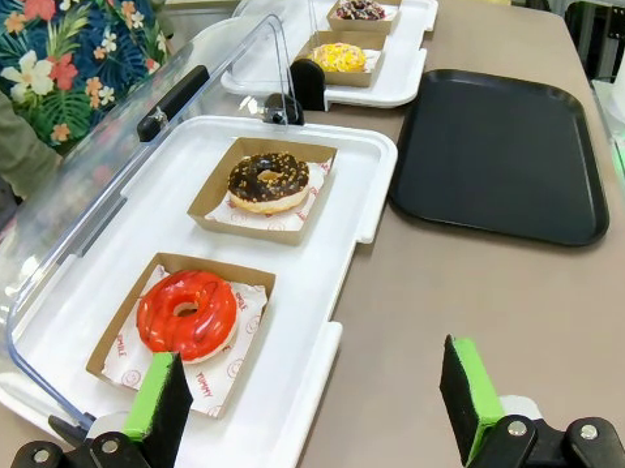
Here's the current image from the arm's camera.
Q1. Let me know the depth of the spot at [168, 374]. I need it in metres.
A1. 0.126 metres

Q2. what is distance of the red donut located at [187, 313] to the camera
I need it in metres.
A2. 0.412 metres

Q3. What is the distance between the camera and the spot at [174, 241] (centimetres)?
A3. 50.4 centimetres

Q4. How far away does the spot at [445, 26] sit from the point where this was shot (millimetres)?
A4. 866 millimetres

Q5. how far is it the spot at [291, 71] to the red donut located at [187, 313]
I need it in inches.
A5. 15.1 inches

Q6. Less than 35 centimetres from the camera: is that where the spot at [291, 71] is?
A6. no

